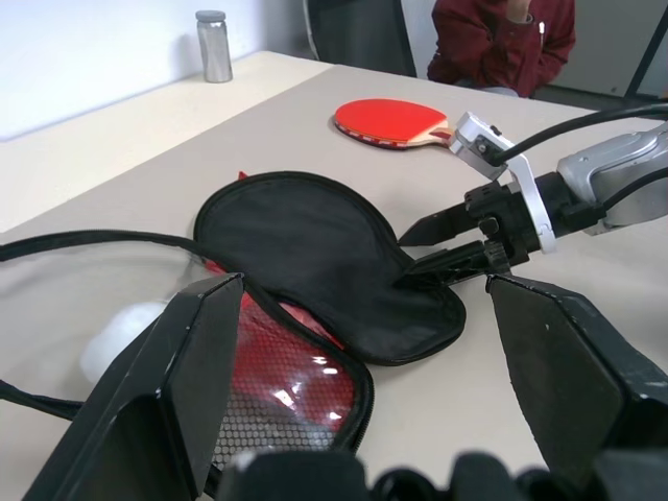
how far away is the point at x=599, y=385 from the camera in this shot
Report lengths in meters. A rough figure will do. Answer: Roughly 0.06 meters from the viewpoint.
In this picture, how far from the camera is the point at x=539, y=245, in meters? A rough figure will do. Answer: 0.28 meters from the camera.
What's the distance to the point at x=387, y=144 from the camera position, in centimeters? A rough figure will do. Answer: It's 56 centimeters away.
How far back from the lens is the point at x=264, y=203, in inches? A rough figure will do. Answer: 17 inches or so.
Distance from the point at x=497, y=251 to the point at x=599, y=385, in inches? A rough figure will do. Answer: approx 9 inches
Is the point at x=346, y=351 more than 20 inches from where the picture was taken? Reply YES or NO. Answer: NO
